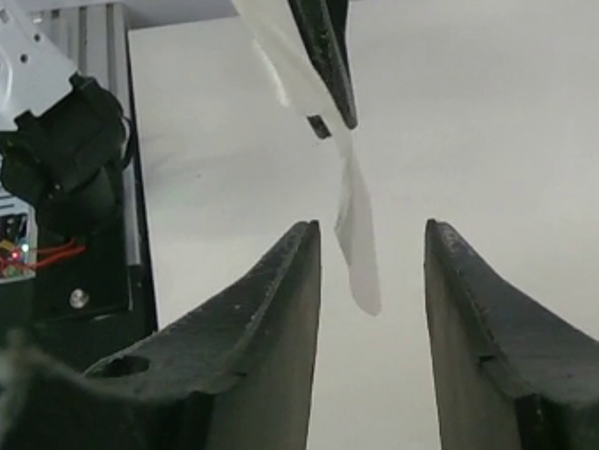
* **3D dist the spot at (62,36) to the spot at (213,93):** 19.7 centimetres
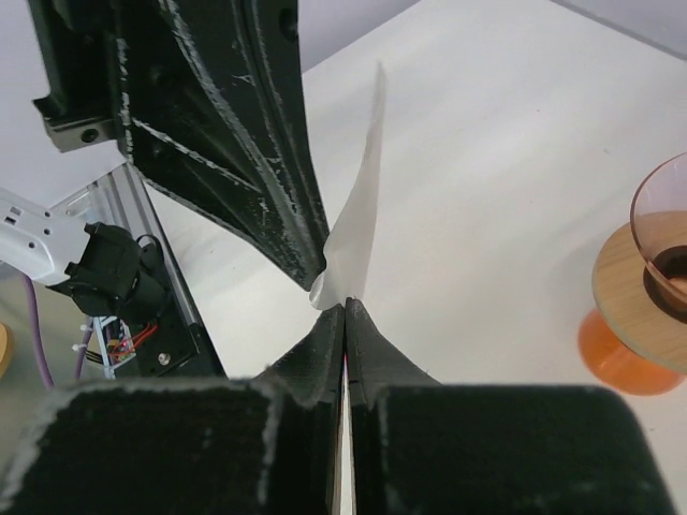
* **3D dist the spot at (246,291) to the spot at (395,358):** 46.6 centimetres
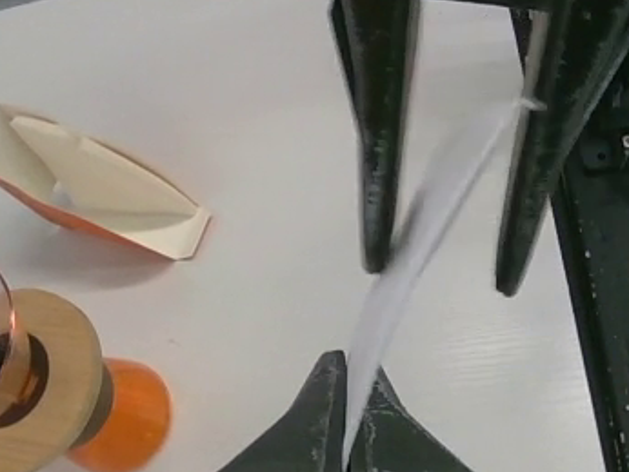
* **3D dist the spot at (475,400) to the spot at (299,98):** 31.3 centimetres
